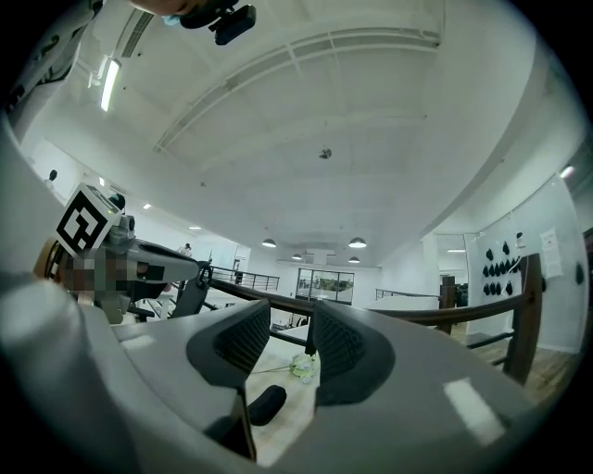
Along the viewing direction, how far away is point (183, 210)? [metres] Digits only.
3.59
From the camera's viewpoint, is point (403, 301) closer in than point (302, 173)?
Yes.
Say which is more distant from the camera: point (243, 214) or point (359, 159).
point (243, 214)
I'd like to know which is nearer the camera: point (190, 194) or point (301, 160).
point (301, 160)
